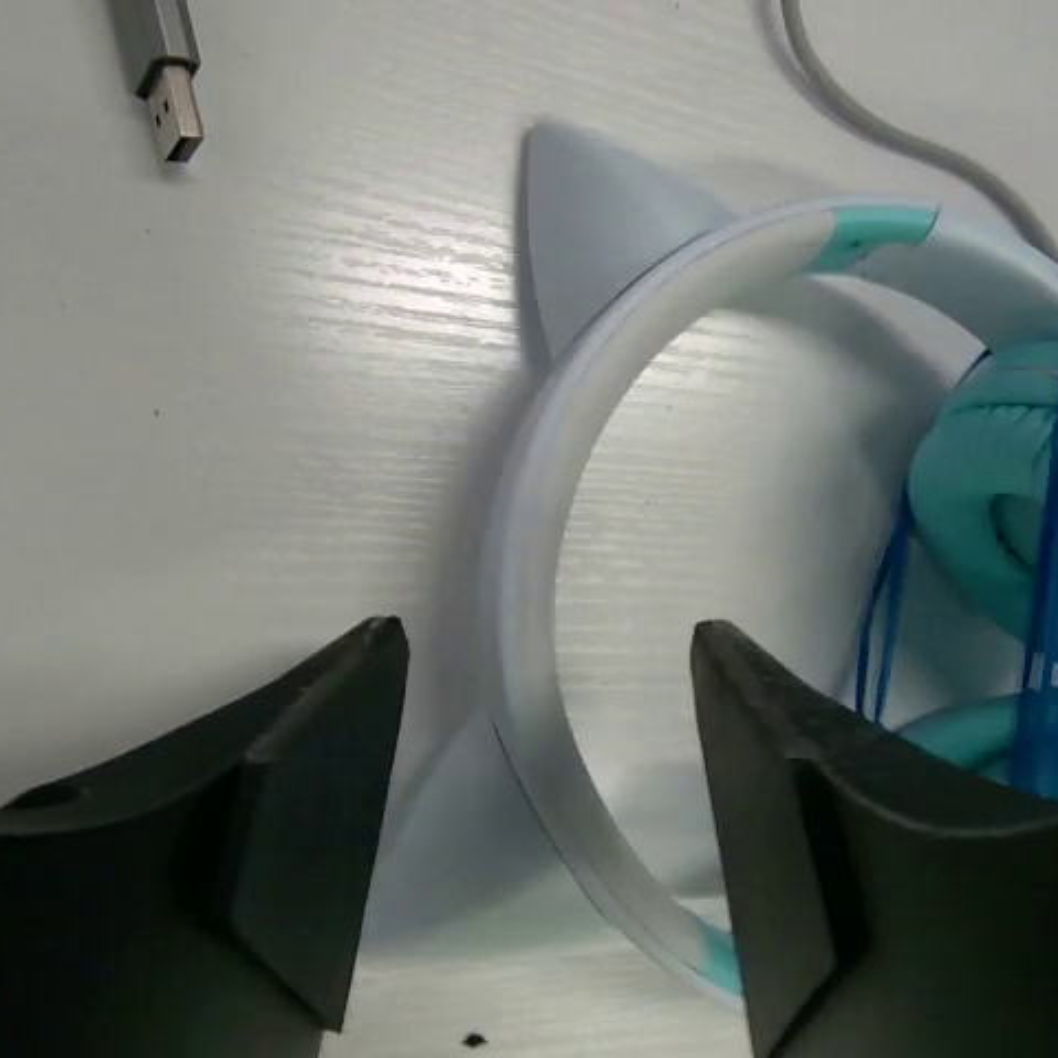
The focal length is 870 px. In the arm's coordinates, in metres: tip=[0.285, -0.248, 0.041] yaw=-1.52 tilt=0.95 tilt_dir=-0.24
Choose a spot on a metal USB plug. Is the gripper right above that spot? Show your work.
Metal USB plug: at (166, 73)
Where the gripper would land: (535, 632)
Error right in the image ≈ -0.061 m
Error up in the image ≈ 0.096 m
Image right, in the arm's axes = (cos(yaw), sin(yaw)) = (cos(-1.52), sin(-1.52)) = (0.051, -0.999)
Image up, in the arm's axes = (-sin(yaw), cos(yaw)) = (0.999, 0.051)
Move = error right × image right + error up × image up = -0.061 × (0.051, -0.999) + 0.096 × (0.999, 0.051) = (0.093, 0.066) m
New position = tip + move = (0.285, -0.248) + (0.093, 0.066) = (0.378, -0.182) m
Distance to move = √(0.093² + 0.066²) = 0.114 m
Lined up (within 0.02 m)? 0.114 ≥ 0.02, so no
